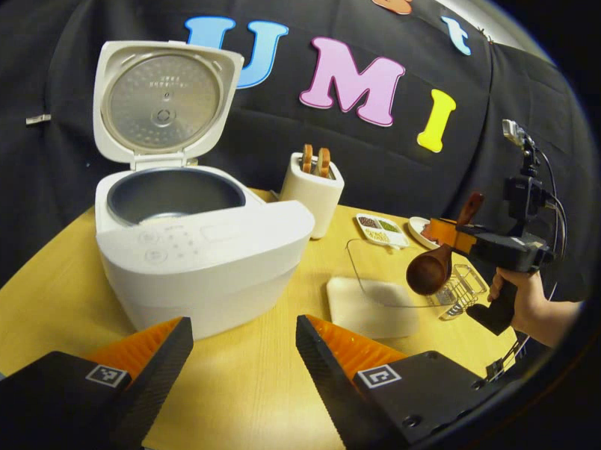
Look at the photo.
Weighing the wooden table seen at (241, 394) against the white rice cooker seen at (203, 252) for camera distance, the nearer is the white rice cooker.
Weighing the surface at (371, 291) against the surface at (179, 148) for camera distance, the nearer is the surface at (179, 148).
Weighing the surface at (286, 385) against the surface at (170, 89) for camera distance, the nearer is the surface at (286, 385).
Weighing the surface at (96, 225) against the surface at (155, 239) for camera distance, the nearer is the surface at (155, 239).
